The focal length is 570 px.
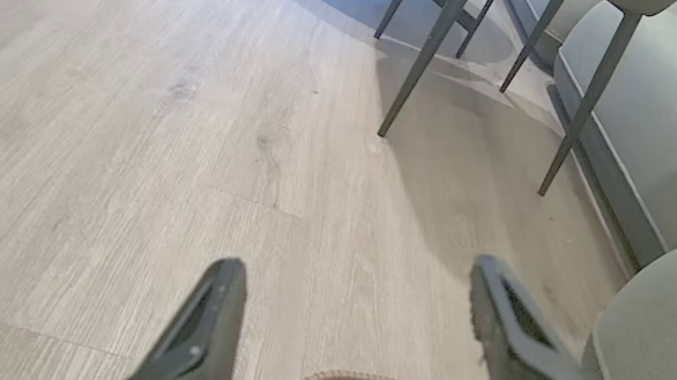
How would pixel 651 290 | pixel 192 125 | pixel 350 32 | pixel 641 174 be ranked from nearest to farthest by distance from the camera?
pixel 651 290
pixel 192 125
pixel 641 174
pixel 350 32

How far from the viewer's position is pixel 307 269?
2.624 feet

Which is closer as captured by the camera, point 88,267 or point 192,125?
point 88,267

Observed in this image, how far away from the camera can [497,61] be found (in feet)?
5.687

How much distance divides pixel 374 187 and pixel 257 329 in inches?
15.66

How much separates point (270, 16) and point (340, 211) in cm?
66.9

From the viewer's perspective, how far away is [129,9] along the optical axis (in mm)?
1159

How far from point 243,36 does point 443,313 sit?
766 millimetres

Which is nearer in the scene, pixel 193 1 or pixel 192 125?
pixel 192 125

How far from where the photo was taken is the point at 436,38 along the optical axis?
3.538ft

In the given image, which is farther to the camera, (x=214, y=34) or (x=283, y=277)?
(x=214, y=34)

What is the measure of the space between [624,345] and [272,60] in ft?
2.890

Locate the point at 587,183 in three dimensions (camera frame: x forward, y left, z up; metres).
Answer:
(1.337, -0.608, 0.020)

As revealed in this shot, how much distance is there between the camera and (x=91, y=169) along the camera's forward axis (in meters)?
0.800

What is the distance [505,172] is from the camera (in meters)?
1.228

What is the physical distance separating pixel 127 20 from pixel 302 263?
65.6 centimetres

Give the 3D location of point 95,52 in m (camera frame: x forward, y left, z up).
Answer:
(1.009, 0.425, 0.243)

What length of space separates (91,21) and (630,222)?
1.145 meters

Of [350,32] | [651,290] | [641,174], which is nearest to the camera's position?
[651,290]

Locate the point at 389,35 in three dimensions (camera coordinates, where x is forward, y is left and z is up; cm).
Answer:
(156.8, -14.3, 43.6)

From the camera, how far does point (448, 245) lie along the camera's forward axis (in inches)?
37.64

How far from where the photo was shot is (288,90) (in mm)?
1150

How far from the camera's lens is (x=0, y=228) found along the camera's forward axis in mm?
679
